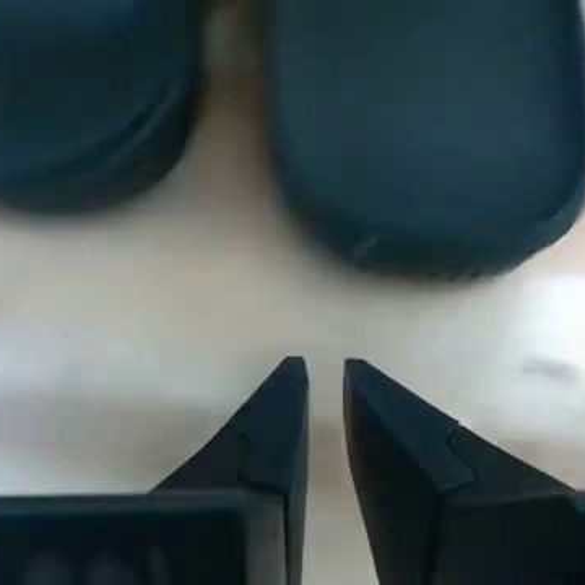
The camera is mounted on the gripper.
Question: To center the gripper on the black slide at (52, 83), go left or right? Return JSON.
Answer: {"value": "left"}

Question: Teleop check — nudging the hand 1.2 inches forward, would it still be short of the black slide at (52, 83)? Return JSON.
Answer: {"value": true}

